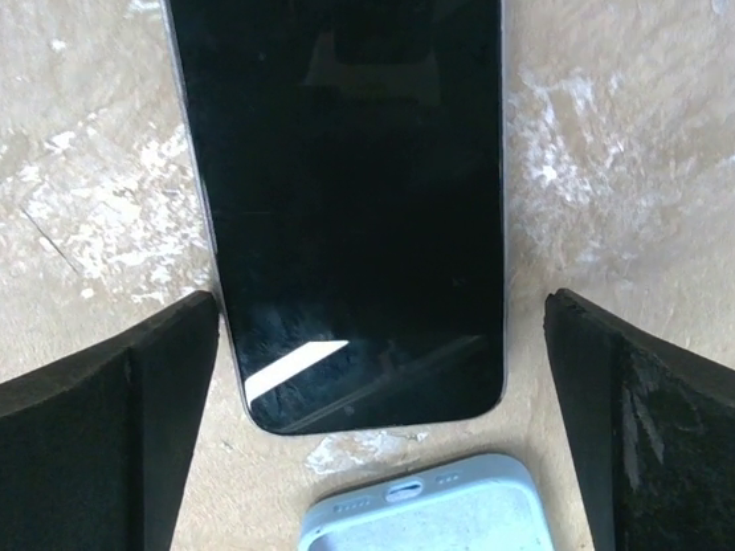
side offset the phone located at [344, 154] (centimeters; use signs: + is right) = -0.8
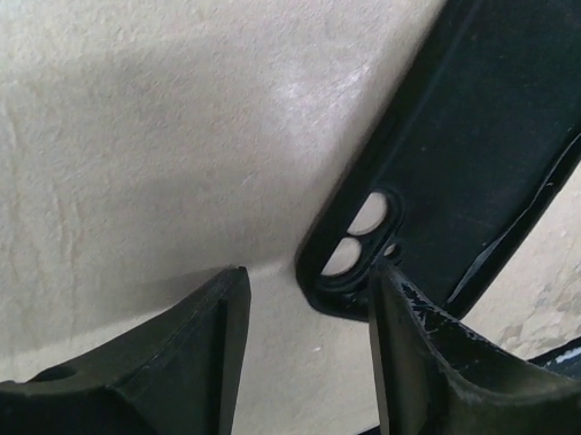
side offset the case located at [531, 96] (centimeters; count right as positive) = +7.1
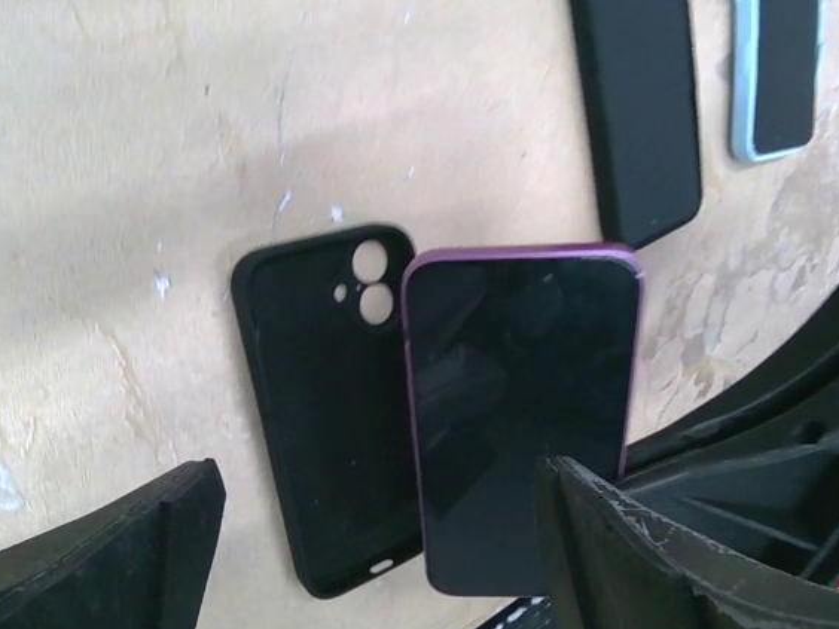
side offset the black phone case located at [322, 417] (centimeters; positive means right) = -2.9
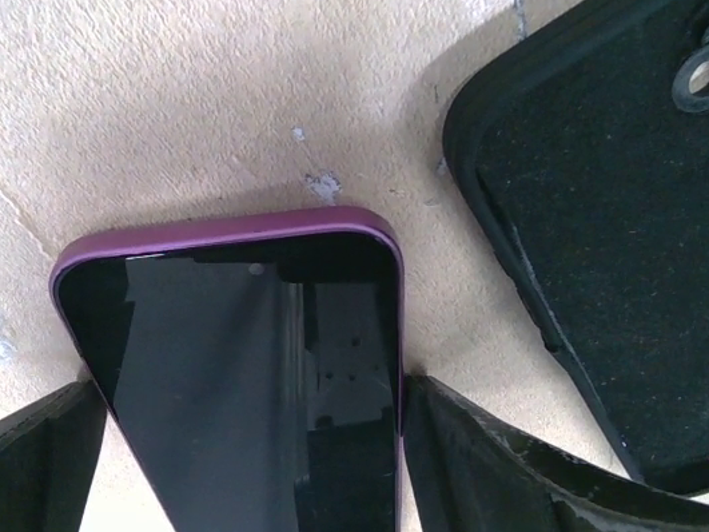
side offset the purple phone located at [243, 408] (centimeters; positive means right) = -0.2
